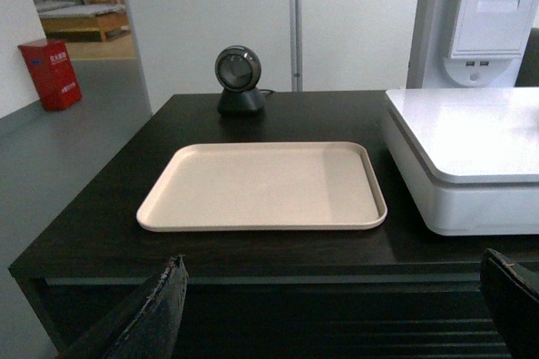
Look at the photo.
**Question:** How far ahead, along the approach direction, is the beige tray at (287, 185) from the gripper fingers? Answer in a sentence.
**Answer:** The remaining forward travel before the fingers are even with the beige tray at (287, 185) is 35.9cm.

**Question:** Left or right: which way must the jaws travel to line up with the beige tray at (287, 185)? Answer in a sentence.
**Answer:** To line up with the beige tray at (287, 185), the gripper must shift left.

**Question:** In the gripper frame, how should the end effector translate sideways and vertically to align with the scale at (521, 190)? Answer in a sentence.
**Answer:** The sideways and vertical offset from the gripper's axis to the scale at (521, 190) is 21.4cm right and 12.2cm down.

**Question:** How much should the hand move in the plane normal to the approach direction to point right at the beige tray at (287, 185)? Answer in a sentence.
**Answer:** To line the gripper up with the beige tray at (287, 185) in its own frame, it should move 2.3cm left and 19.5cm down.

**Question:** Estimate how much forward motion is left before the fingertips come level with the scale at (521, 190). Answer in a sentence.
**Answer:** To be level with the scale at (521, 190), the gripper must still advance 22.8cm.

